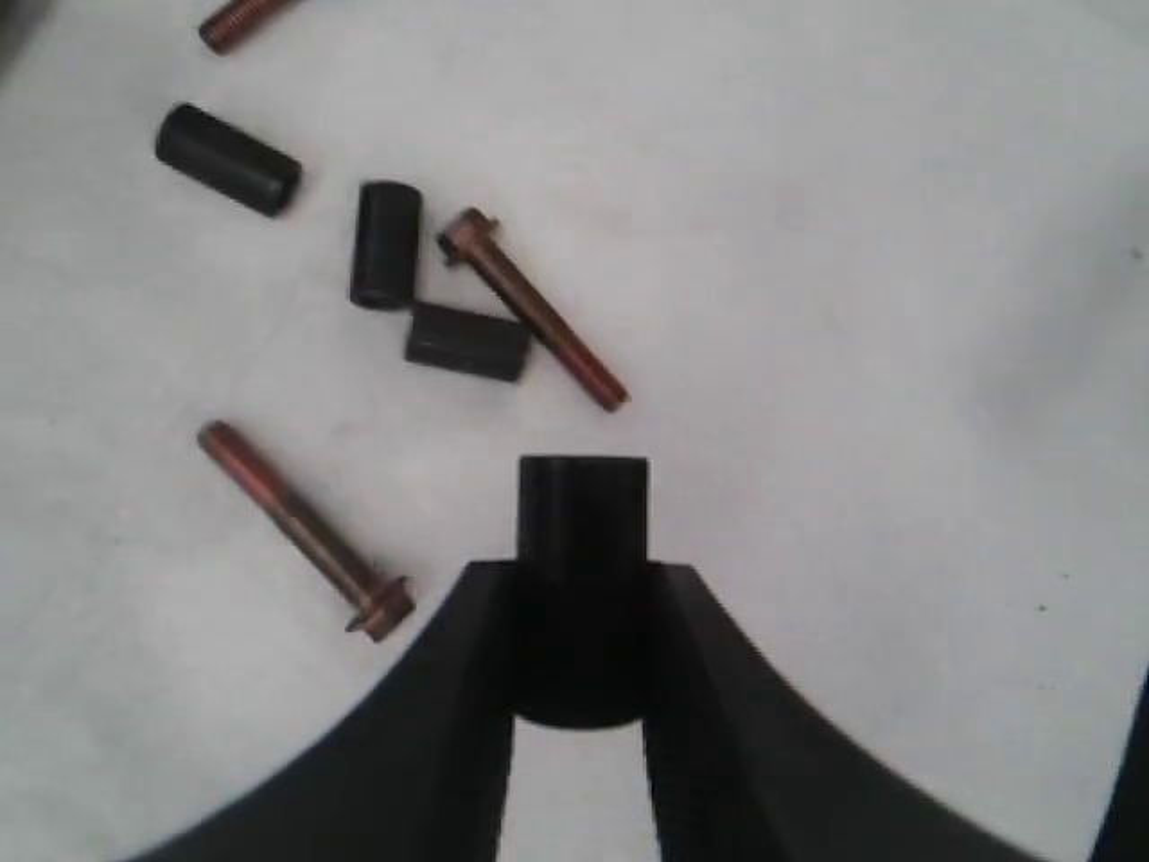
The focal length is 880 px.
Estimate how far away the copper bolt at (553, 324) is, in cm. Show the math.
Actual span ≈ 6.7 cm
Edges: (451, 223), (627, 398)
Span in the image = sqrt((627 - 451)^2 + (398 - 223)^2) = 248 px
Depth = focal length * actual span / span in the image = 880 * 6.7 / 248 = 23.8 cm
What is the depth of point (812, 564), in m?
0.261
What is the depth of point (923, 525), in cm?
27.1
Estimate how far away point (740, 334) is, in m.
0.262
